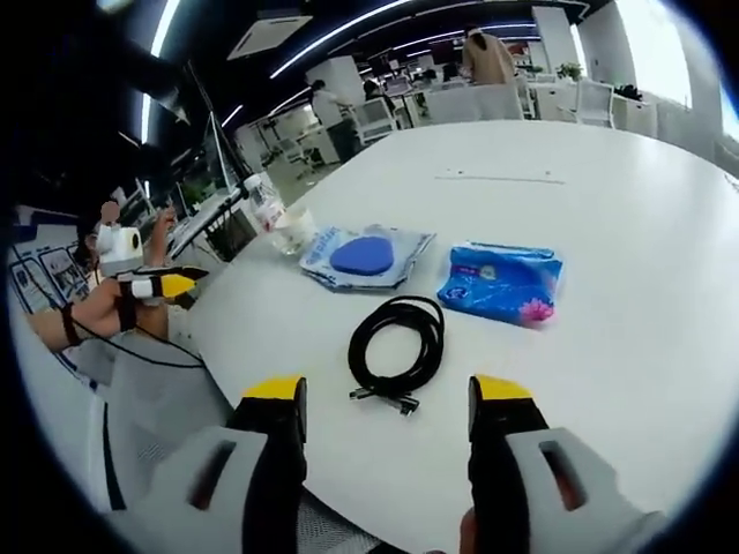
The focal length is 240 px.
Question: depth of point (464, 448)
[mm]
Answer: 149

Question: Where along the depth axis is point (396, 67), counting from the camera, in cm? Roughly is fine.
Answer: 263

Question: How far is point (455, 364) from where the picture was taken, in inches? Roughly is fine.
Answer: 8

